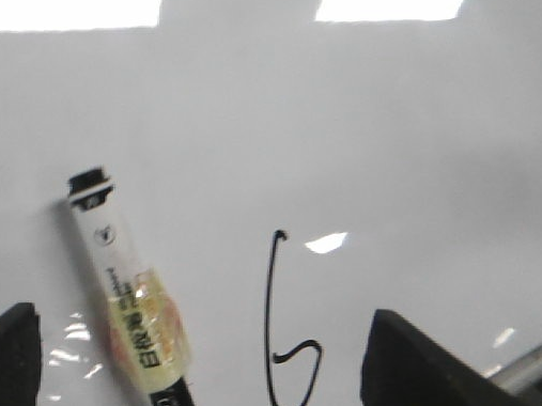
how far is the marker off the gripper centerline, left or right?
0.8 inches left.
Distance the end effector must still advance to come level with the marker?
2.4 inches.
